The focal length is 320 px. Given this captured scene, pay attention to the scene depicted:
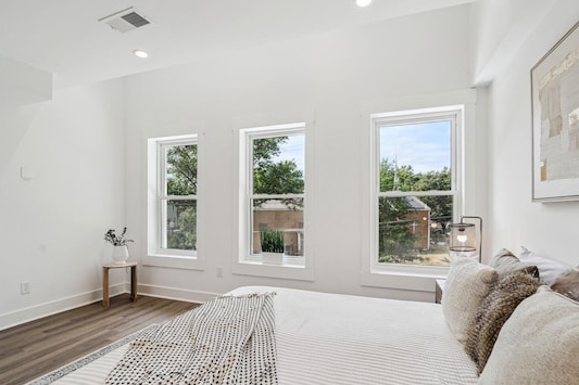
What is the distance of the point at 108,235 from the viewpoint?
4064mm

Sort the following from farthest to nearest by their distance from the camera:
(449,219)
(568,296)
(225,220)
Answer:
(225,220) → (449,219) → (568,296)

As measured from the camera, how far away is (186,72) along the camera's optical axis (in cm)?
408

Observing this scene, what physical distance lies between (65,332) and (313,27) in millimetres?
3500

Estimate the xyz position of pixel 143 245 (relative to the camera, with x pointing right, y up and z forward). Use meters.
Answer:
(-1.97, -0.72, 4.24)

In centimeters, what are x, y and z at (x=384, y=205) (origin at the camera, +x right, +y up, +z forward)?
(98, -14, 331)

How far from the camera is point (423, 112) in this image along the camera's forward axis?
3.18 m

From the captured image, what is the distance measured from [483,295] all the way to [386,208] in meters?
1.99

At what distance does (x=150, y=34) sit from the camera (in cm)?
245

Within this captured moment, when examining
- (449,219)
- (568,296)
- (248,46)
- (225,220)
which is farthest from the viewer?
(225,220)

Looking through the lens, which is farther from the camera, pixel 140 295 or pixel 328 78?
pixel 140 295

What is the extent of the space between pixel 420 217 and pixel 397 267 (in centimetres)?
56

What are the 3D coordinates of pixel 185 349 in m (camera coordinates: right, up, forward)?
(-0.46, -0.69, 1.36)

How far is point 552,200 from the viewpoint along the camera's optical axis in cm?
166

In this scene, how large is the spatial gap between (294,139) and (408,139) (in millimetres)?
1243

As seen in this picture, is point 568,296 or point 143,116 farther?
point 143,116

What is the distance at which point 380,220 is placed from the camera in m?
3.32

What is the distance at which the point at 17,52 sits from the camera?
2.71m

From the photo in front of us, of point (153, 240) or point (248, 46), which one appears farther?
point (153, 240)

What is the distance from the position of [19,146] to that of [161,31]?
6.92 ft

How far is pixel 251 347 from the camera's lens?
4.54 ft

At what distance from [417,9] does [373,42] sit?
1.13 meters

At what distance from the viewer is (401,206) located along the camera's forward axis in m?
3.26
